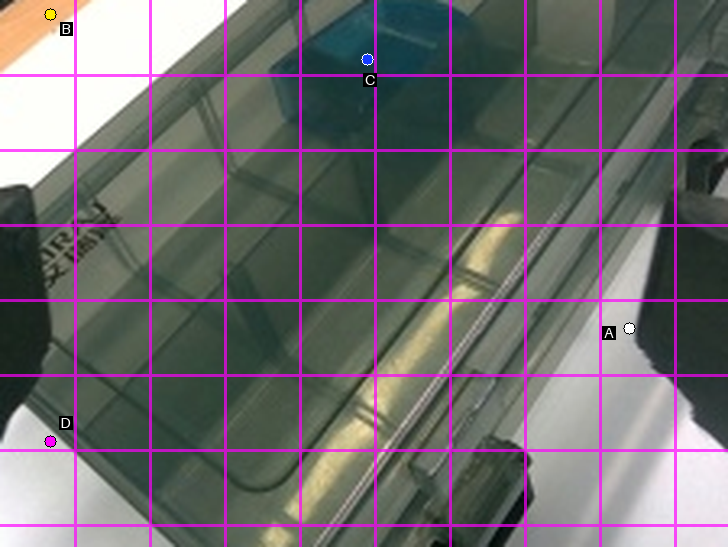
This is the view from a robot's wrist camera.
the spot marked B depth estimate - 38.5 cm
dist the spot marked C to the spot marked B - 24.8 cm
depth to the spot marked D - 19.1 cm
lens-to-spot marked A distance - 18.3 cm
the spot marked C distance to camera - 23.5 cm
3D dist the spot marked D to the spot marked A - 15.8 cm
